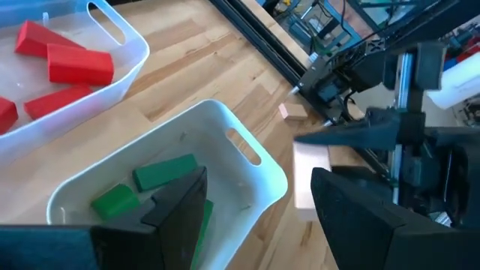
Input: Suppose the red cube at (x=79, y=66) and the plain wooden block at (x=292, y=111) switched positions. On which side of the plain wooden block at (x=292, y=111) would the red cube at (x=79, y=66) then be, left or right?
A) left B) right
Output: B
Input: Turn this photo upside down. Is the red cube at (x=79, y=66) then to the right or left of the gripper?
A) left B) right
Output: B
Input: Nudge the plain wooden block at (x=292, y=111) a little rightward in the picture: are the green block at (x=152, y=175) and the plain wooden block at (x=292, y=111) then closer together or further apart?
A) closer together B) further apart
Output: B
Input: If the plain wooden block at (x=292, y=111) and the red cube at (x=79, y=66) were towed in a line straight toward the camera, would the red cube at (x=79, y=66) be in front?
A) no B) yes
Output: B
